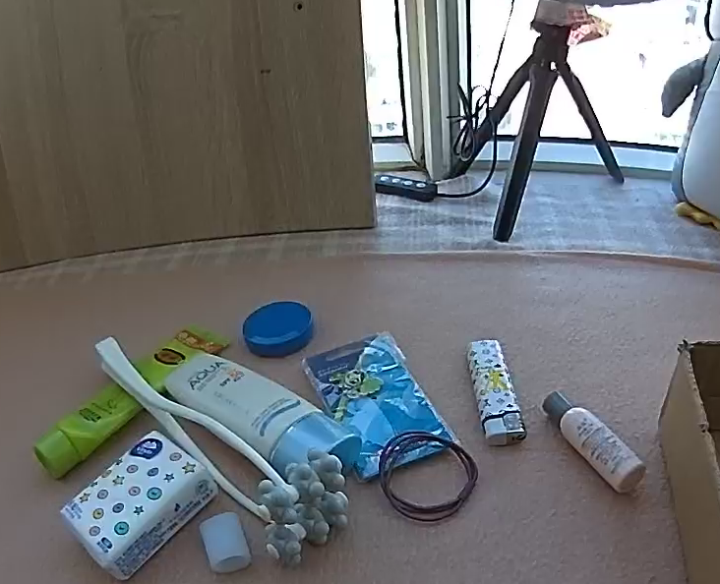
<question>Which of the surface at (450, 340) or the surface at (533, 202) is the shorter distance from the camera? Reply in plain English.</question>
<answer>Of the surface at (533, 202) and the surface at (450, 340), the one nearer the lens is the surface at (450, 340).</answer>
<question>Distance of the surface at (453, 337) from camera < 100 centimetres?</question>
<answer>Yes.</answer>
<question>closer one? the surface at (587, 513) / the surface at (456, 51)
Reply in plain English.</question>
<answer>Of the two, the surface at (587, 513) and the surface at (456, 51), the one nearest the camera is the surface at (587, 513).</answer>
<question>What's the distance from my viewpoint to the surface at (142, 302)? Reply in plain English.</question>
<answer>The depth of the surface at (142, 302) is 50.1 centimetres.</answer>
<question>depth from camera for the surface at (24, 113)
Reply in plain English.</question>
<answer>Looking through the camera, the surface at (24, 113) is about 53.8 centimetres away.</answer>
